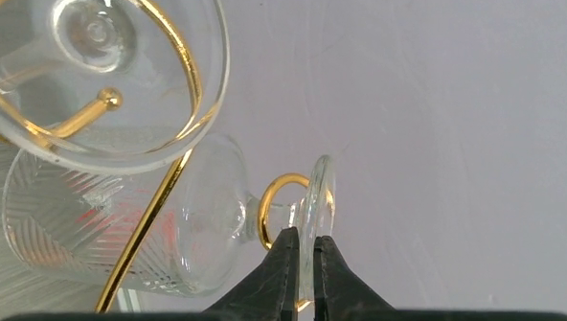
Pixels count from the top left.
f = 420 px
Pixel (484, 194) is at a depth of 24.9 cm.
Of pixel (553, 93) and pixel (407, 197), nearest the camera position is pixel (553, 93).
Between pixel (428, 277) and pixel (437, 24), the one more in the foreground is pixel (437, 24).
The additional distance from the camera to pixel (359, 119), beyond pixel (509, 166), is 5.4 cm.
